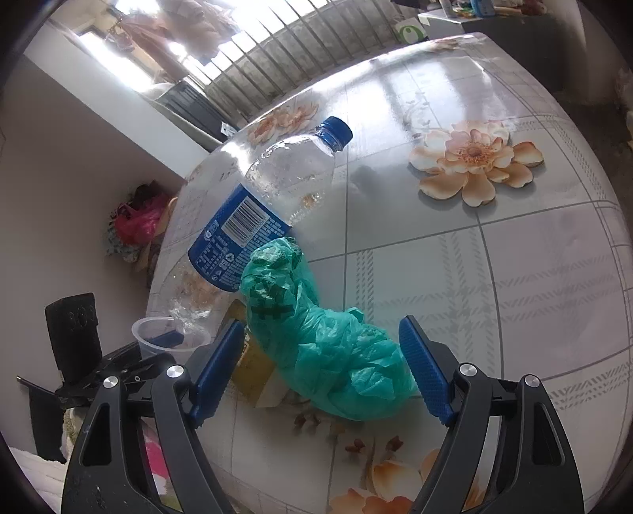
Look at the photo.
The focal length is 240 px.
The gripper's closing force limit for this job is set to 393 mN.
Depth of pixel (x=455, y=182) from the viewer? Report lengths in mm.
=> 159mm
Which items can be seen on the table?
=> A plastic bottle, a crumpled green plastic bag, a clear plastic container and a yellowish-brown item.
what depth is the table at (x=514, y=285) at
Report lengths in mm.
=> 112mm
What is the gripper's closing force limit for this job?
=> 393 mN.
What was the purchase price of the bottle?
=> The photo cannot show its price.
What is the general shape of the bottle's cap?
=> A short cylinder.
